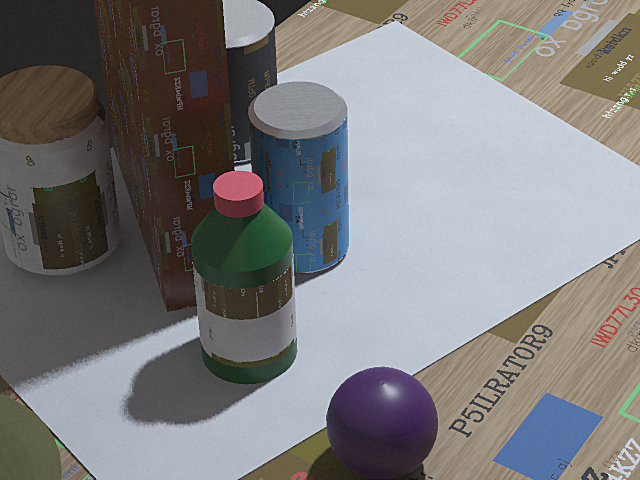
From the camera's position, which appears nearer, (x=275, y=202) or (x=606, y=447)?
(x=606, y=447)

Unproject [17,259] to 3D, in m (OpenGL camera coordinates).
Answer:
(-0.211, -0.014, -1.064)

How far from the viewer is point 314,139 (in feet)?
3.248

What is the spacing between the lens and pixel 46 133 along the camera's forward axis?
0.990m

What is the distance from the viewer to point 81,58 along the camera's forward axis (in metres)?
3.026

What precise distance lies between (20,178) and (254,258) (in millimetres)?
189

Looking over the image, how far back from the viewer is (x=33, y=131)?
0.988 meters

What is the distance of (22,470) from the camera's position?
0.915 metres

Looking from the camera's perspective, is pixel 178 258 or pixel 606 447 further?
pixel 178 258

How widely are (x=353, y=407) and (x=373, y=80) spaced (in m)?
0.437

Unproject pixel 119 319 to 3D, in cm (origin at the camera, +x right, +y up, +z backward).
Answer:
(-13.6, -5.4, -103.2)

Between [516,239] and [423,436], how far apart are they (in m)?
0.248

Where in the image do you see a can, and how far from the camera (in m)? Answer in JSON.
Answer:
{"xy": [304, 167], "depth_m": 1.002}

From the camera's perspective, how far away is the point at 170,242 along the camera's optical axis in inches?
39.37

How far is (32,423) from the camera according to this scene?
0.938m

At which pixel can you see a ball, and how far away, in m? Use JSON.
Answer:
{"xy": [382, 423], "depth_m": 0.874}

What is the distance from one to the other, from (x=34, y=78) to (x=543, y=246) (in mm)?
373

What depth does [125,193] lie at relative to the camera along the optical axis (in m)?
1.142
